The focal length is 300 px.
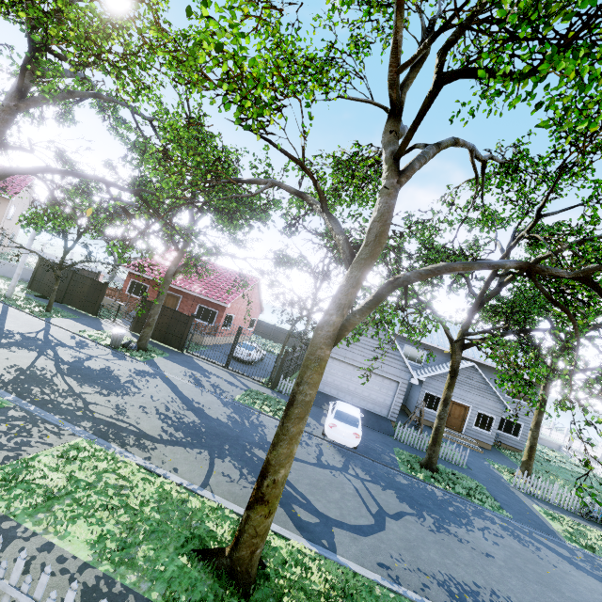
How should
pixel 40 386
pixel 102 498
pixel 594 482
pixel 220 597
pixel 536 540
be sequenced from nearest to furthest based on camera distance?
pixel 220 597
pixel 102 498
pixel 40 386
pixel 536 540
pixel 594 482

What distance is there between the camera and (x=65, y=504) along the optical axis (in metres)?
5.79

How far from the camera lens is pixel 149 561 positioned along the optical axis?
5.27m

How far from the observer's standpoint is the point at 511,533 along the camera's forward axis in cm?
1124

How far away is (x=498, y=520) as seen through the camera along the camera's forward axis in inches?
472

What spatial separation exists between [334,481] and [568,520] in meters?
13.0

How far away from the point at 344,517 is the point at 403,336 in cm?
1999

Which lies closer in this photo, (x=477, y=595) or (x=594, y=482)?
(x=477, y=595)

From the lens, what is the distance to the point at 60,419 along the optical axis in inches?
338

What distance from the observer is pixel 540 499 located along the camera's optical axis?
15891 millimetres

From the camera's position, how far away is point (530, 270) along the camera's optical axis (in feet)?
18.9

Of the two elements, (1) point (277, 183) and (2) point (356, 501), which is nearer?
(1) point (277, 183)

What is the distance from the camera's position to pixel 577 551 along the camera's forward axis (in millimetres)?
11734

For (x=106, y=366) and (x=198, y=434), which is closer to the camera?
(x=198, y=434)

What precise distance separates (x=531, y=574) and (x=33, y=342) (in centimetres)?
2022

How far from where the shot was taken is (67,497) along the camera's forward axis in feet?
19.6

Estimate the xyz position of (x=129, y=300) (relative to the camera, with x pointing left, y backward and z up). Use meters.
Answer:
(15.43, -27.05, 0.04)

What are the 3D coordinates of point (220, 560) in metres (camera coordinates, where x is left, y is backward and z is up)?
(1.50, -5.61, -4.83)

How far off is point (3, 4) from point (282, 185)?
12129mm

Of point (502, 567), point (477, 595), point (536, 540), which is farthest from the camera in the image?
point (536, 540)

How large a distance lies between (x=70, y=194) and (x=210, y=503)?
13113 millimetres

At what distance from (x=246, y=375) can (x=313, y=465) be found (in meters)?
9.02

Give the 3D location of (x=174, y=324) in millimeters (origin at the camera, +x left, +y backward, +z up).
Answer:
(8472, -20156, -1606)
